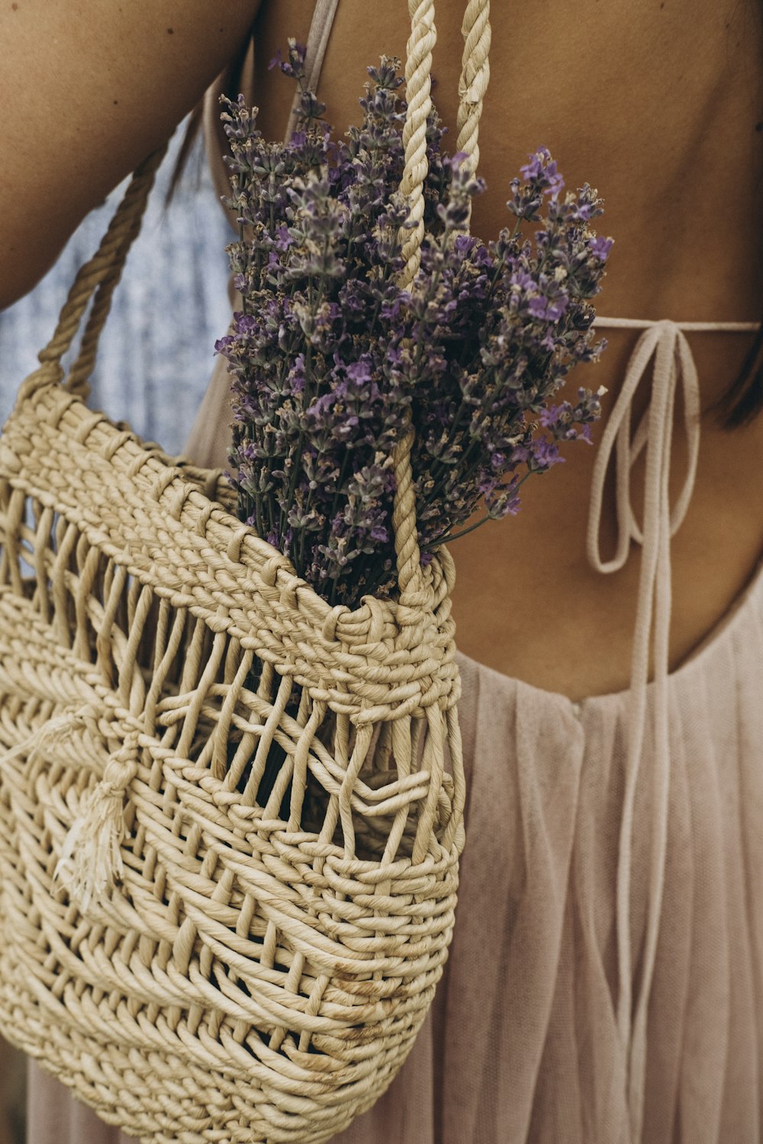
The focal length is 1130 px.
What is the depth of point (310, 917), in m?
0.430
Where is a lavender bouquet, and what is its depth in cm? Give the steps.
Location: (394, 338)
Endpoints: (385, 594), (394, 63)
Size in pixels = sqrt((394 - 385)^2 + (594 - 63)^2) = 531 px
Real size: about 19.6 cm
Distance from the camera = focal length * real size / size in pixels = 1130 * 19.6 / 531 = 41.7 cm
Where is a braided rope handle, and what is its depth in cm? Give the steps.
Location: (94, 285)
Endpoints: (18, 402), (165, 143)
Size in pixels = sqrt((165 - 18)^2 + (402 - 143)^2) = 298 px
Real size: about 14.3 cm
Distance from the camera = focal length * real size / size in pixels = 1130 * 14.3 / 298 = 54.2 cm
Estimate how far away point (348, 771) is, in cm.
42.2
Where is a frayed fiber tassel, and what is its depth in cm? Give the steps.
Location: (98, 833)
Endpoints: (75, 904), (130, 734)
Size in pixels = sqrt((130 - 75)^2 + (904 - 734)^2) = 179 px
Real size: about 7.5 cm
Distance from the camera = focal length * real size / size in pixels = 1130 * 7.5 / 179 = 47.3 cm
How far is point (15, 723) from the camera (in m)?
0.546
